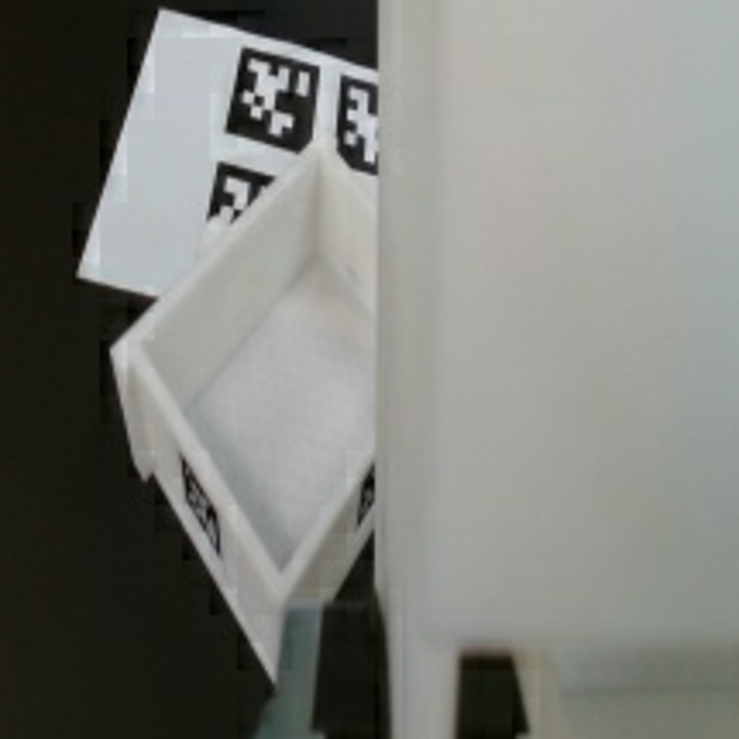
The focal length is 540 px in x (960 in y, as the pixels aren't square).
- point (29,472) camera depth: 0.222 m
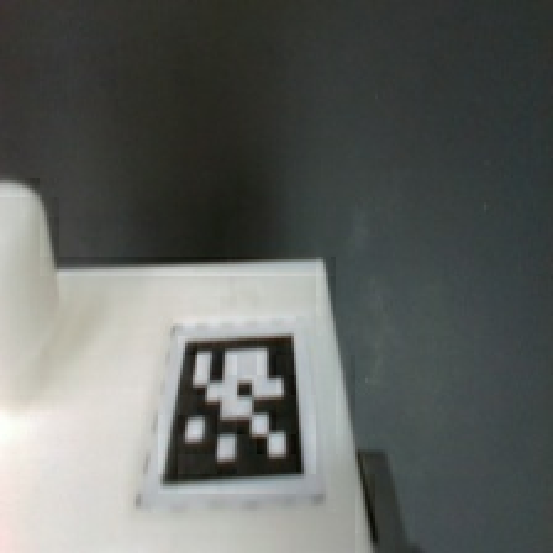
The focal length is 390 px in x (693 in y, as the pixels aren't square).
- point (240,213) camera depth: 0.147 m
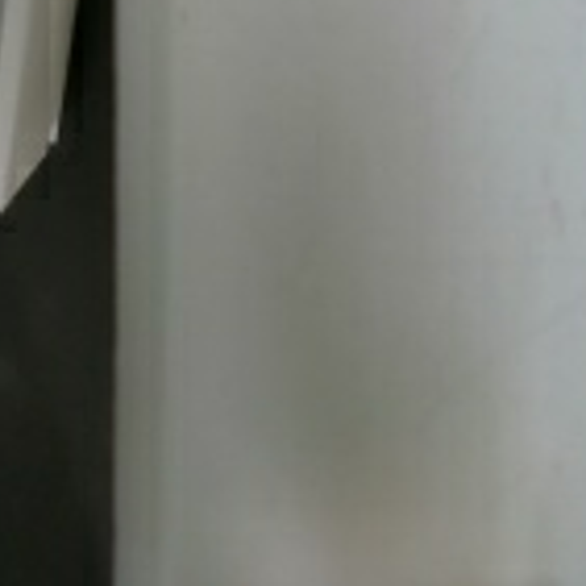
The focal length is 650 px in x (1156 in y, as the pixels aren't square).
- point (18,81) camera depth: 0.127 m
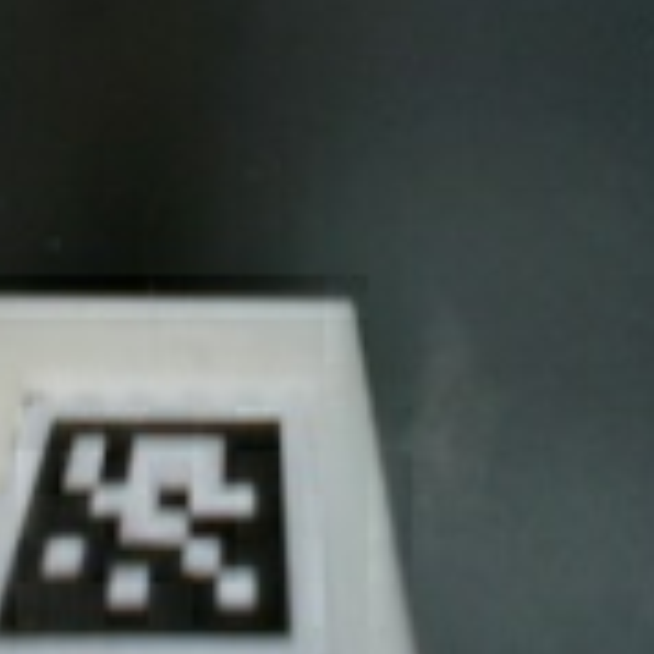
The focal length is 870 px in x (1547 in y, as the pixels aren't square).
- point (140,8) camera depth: 0.129 m
